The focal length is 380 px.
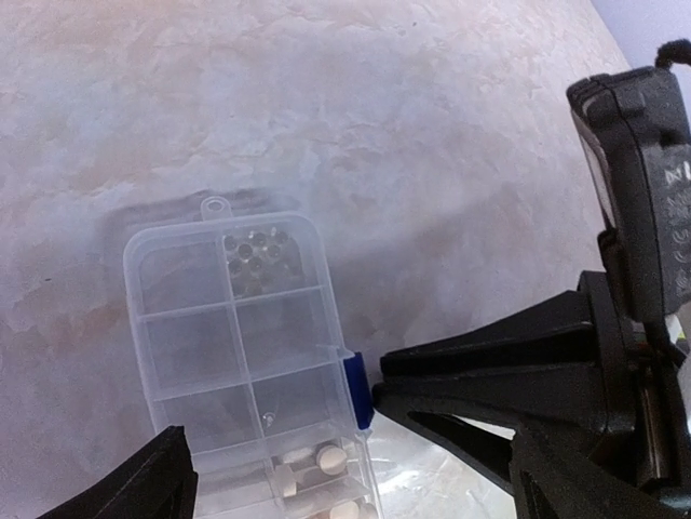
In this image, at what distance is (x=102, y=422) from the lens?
0.344 ft

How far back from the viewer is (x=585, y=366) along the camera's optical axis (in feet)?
0.310

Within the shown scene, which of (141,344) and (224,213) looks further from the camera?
(224,213)

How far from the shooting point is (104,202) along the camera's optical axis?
4.68 inches

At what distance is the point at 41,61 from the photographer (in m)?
0.113

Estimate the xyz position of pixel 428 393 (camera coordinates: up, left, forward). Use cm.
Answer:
(-4.3, -2.6, 11.6)

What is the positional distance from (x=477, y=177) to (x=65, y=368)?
206 mm

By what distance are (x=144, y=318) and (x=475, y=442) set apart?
0.413ft

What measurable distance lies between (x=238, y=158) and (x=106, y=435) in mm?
115

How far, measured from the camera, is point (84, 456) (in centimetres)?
9.9

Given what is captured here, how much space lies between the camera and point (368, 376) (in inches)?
5.83

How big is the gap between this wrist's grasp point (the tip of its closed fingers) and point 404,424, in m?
0.047

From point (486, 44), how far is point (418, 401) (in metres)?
0.237

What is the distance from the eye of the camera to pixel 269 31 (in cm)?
15.9

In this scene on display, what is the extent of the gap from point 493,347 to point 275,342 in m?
0.078

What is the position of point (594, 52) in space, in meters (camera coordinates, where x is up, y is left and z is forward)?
(0.234, -0.279, 0.322)

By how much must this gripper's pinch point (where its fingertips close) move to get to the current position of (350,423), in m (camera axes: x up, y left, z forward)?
(-0.012, 0.000, 0.045)

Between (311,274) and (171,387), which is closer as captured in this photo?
(171,387)

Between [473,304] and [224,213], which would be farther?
[473,304]

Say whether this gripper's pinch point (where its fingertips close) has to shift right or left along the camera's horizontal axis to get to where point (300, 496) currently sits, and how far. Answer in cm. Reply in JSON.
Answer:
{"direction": "left", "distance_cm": 1.9}

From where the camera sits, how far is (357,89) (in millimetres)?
172

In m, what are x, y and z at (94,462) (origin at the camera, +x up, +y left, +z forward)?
(-0.071, 0.088, 0.100)

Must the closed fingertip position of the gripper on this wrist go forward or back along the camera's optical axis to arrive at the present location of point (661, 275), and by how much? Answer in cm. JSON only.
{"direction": "back", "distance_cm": 3.4}

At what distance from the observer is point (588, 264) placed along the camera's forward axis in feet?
0.734

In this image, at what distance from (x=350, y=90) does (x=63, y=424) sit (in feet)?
0.607
